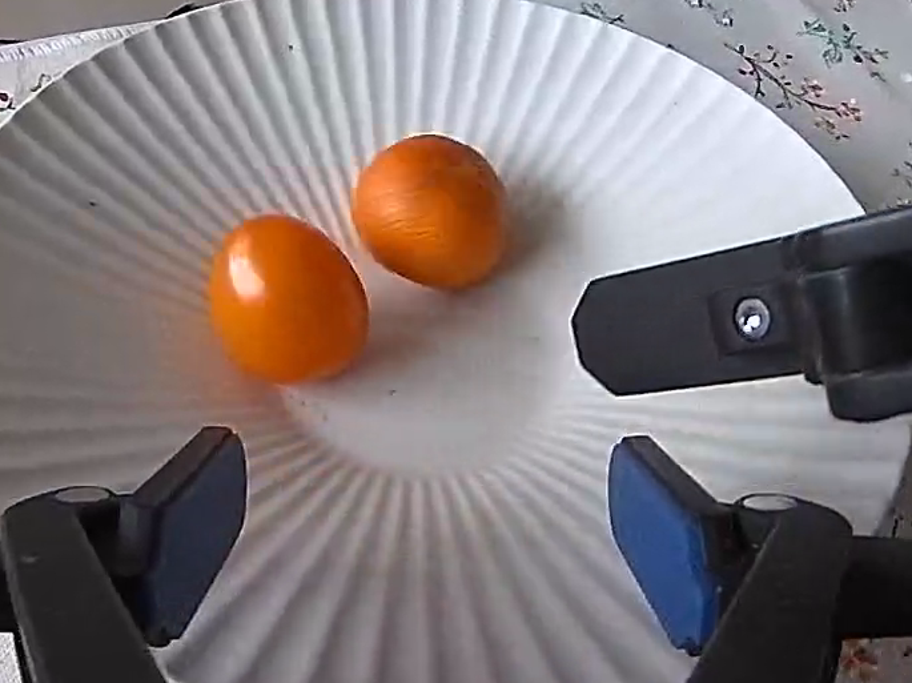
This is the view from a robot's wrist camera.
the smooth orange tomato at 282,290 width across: 0.032 meters
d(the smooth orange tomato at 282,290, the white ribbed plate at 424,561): 0.061 meters
